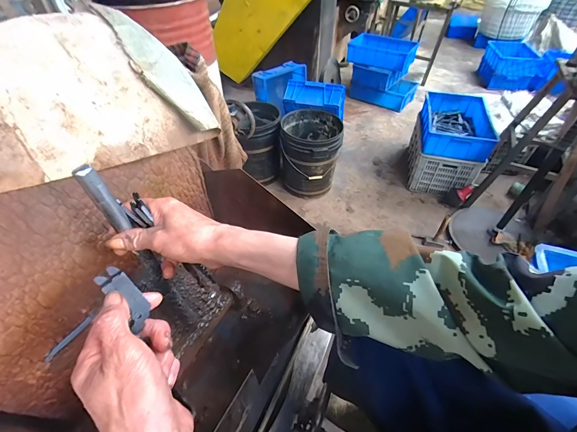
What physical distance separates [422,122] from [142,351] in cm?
219.5

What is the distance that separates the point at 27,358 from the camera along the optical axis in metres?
0.361

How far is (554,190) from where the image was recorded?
5.276 ft

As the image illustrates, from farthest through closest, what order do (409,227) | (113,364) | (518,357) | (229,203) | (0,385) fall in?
(409,227) > (229,203) > (0,385) > (518,357) > (113,364)

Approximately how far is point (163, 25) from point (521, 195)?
6.641 ft

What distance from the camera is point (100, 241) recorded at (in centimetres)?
39.9

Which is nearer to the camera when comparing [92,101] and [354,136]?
[92,101]

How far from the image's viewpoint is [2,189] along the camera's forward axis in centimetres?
31.9

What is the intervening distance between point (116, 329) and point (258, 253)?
0.460 feet

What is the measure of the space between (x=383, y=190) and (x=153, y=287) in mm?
1827

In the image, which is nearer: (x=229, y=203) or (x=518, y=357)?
(x=518, y=357)

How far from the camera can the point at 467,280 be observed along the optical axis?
248mm

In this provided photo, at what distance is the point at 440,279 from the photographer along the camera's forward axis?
0.272 meters

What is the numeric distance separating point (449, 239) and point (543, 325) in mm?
1617

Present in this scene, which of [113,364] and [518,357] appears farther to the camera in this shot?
[518,357]

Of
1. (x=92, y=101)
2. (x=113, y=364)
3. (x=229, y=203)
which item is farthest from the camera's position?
(x=229, y=203)

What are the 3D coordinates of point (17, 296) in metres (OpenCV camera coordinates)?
(-0.289, 0.086, 0.320)

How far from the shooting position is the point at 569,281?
0.212 meters

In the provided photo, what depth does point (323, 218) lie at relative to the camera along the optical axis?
1780 mm

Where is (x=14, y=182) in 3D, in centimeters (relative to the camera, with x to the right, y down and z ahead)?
(-29.8, -3.6, 32.7)

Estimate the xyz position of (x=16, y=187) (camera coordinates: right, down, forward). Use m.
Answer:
(-0.297, -0.031, 0.328)

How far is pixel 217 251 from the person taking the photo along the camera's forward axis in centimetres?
31.8

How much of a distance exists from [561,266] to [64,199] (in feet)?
2.854
